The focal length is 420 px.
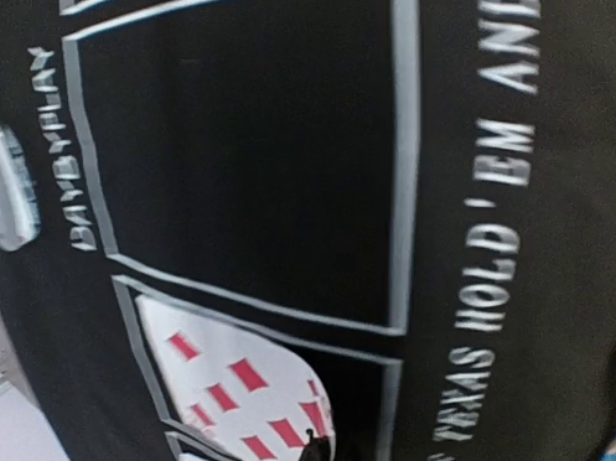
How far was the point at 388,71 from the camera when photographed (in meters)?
0.064

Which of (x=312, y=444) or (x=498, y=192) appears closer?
(x=498, y=192)

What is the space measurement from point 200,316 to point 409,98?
8.1 centimetres

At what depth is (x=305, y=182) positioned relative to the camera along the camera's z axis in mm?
80

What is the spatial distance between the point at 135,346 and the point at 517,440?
0.415 ft

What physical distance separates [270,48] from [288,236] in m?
0.038

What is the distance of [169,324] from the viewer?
4.81 inches

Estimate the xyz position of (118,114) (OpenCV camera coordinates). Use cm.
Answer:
(-5.0, -3.0, 9.9)

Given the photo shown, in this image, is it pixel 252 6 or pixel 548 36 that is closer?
pixel 548 36

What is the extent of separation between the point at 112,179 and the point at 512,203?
0.333 feet

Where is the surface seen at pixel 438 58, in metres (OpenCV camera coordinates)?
(0.020, -0.027, 0.060)

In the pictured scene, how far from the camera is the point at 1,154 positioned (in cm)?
13.8

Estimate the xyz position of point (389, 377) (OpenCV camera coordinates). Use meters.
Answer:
(0.018, 0.033, 0.088)

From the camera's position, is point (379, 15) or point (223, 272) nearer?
point (379, 15)

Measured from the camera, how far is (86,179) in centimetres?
11.7

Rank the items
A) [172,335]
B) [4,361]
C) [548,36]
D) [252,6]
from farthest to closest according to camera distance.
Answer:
1. [4,361]
2. [172,335]
3. [252,6]
4. [548,36]

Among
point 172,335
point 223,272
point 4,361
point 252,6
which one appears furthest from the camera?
point 4,361

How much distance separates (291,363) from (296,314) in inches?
0.64

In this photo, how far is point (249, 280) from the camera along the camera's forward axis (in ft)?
0.318

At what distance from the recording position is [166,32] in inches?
3.24

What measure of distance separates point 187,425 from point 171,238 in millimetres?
84

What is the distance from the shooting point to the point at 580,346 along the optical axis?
0.063 meters

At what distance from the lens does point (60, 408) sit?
21.6 cm
